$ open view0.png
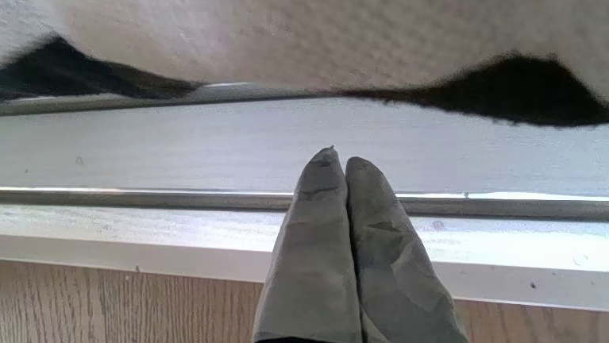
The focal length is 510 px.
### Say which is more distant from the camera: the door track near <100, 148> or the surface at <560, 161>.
the door track near <100, 148>

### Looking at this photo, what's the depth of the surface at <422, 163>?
16 centimetres

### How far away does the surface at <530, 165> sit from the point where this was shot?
15 centimetres

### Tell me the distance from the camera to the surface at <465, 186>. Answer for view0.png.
16 centimetres

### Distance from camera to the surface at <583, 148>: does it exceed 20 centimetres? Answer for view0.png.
no

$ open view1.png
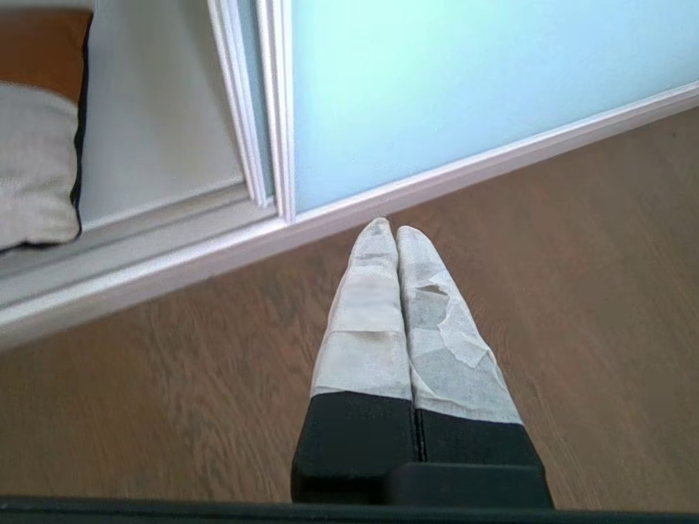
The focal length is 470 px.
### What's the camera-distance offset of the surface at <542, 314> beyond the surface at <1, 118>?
24 centimetres

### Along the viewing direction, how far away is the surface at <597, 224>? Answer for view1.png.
86 centimetres

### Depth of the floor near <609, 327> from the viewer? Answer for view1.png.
79 centimetres

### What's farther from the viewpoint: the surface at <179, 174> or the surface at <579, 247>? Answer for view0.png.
the surface at <179, 174>

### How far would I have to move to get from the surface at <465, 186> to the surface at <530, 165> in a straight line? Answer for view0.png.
2 centimetres

